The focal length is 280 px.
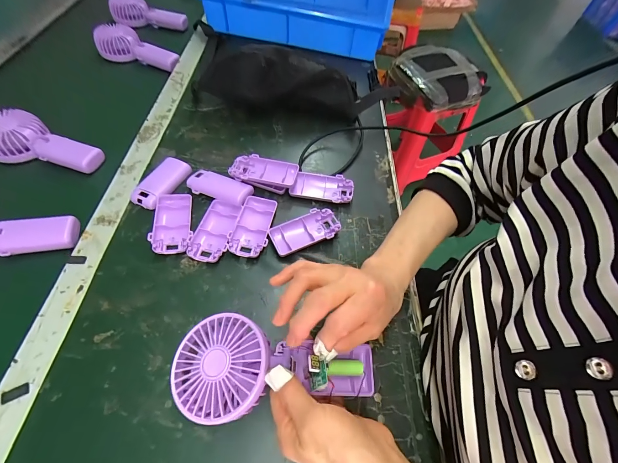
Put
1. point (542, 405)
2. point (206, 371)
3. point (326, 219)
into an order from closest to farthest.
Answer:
point (542, 405) → point (206, 371) → point (326, 219)

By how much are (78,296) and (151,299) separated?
0.277ft

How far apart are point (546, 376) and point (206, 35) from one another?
843 mm

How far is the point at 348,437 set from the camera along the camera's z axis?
0.637ft

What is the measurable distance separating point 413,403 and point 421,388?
0.66 inches

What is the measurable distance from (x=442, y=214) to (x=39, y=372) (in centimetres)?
45.9

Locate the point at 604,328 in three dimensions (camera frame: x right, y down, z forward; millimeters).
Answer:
(170, 56, 164)

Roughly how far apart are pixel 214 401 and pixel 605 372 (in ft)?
0.85

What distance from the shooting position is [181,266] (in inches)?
14.19

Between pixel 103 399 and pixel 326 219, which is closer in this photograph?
pixel 103 399

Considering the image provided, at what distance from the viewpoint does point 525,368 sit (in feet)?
0.61

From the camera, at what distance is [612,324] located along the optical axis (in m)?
0.16

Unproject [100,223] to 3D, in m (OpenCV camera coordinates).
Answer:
(-0.286, -0.010, 0.390)

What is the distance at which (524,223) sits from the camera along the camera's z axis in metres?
0.23

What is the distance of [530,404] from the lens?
18.0cm

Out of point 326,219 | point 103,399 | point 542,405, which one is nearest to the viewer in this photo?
point 542,405

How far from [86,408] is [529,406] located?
372mm

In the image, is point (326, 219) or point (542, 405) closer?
point (542, 405)

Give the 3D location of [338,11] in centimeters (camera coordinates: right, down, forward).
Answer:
(9.1, -67.3, 86.9)

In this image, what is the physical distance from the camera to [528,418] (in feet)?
0.59

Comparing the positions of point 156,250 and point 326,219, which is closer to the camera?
point 156,250

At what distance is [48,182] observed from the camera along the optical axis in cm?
50.2

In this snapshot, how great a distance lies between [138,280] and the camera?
1.138 ft
